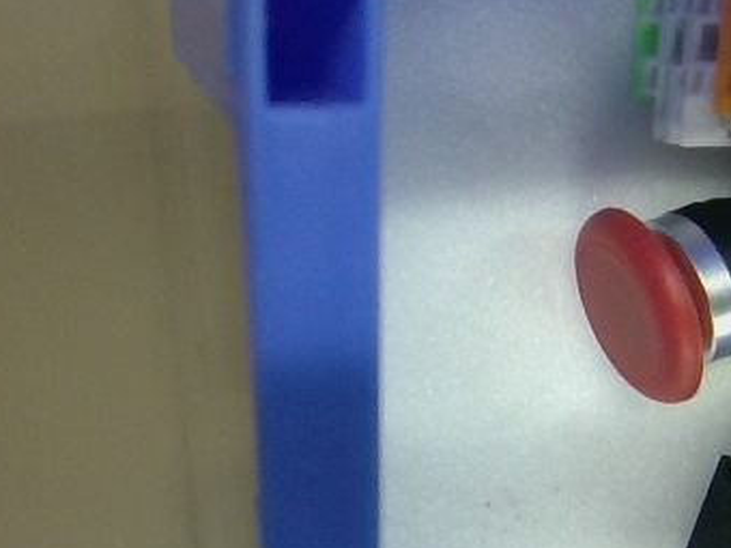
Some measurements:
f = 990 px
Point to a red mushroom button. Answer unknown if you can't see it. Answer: (667,306)
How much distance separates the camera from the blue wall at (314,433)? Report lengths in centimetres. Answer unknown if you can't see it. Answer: around 9.6 cm
